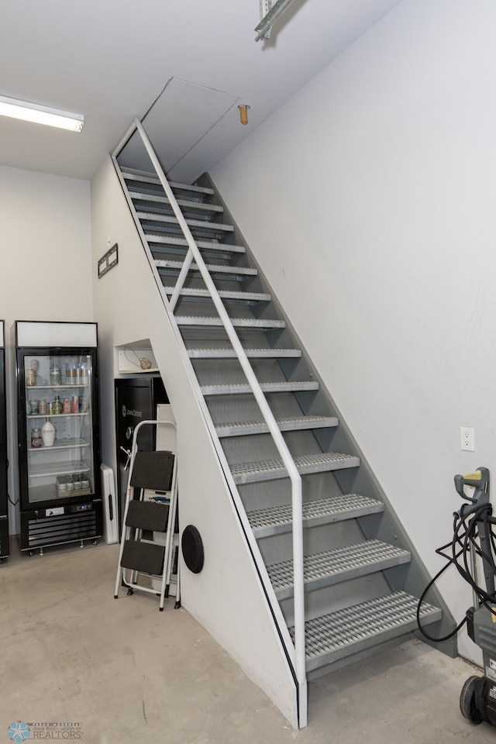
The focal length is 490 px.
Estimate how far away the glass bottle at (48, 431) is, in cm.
455.1
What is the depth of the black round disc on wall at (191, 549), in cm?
299.0
